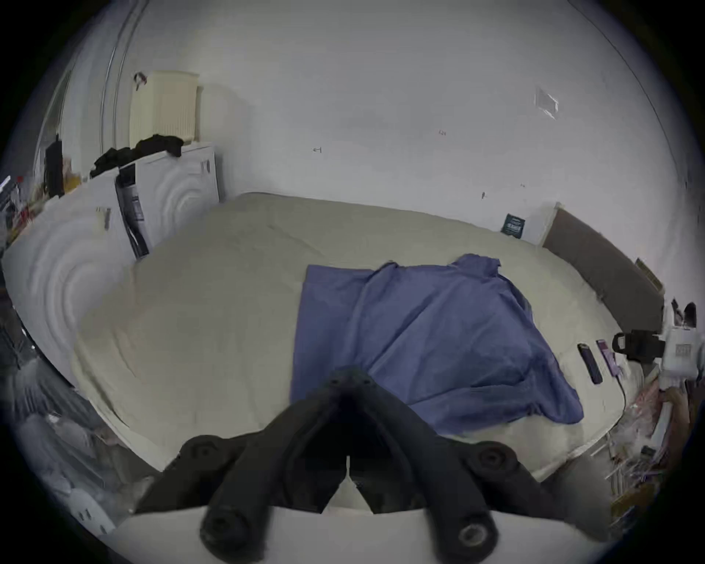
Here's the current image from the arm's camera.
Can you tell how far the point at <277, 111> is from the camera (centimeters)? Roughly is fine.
82 centimeters
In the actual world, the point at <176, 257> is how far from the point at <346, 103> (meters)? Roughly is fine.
1.02 meters
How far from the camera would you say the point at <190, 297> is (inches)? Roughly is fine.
15 inches
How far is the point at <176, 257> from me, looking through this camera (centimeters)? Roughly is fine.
49 centimeters
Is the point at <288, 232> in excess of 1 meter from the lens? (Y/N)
N
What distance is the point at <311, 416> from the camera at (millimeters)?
68 millimeters
